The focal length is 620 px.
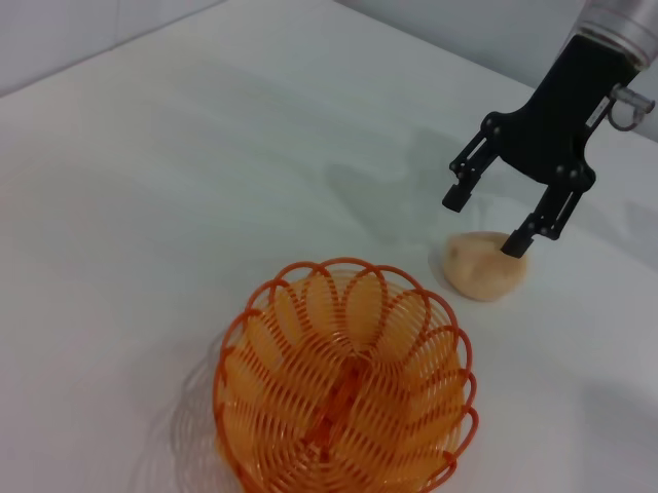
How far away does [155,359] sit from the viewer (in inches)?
13.92

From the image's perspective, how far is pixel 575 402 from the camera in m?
0.426

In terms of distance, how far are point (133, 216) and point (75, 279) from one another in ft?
0.234

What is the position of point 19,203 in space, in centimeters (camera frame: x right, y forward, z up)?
(-19.7, 41.2, 3.0)

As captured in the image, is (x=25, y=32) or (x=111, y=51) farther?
(x=111, y=51)

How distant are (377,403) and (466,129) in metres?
0.420

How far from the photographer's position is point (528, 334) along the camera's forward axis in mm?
465

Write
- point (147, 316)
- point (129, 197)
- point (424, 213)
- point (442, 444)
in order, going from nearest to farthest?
point (442, 444) < point (147, 316) < point (129, 197) < point (424, 213)

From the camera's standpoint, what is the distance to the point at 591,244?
0.586 meters

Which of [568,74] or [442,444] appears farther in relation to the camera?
[568,74]

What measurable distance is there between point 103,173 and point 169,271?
0.107 meters

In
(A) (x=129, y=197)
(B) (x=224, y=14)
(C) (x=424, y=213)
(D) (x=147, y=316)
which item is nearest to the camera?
(D) (x=147, y=316)

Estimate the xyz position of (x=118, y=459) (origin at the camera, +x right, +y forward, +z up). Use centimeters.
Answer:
(-9.8, 30.6, -10.2)

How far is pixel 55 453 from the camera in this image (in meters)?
0.299

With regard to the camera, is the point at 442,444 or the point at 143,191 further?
the point at 143,191

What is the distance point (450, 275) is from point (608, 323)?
0.463 feet

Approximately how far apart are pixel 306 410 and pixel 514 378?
0.534 ft

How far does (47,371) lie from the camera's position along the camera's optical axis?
0.329 meters

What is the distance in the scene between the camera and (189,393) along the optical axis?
0.343 metres

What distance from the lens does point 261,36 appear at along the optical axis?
0.716m

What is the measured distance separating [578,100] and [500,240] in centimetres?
11.4

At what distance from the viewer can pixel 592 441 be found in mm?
404

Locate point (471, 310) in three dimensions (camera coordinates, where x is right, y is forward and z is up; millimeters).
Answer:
(110, 465, -46)
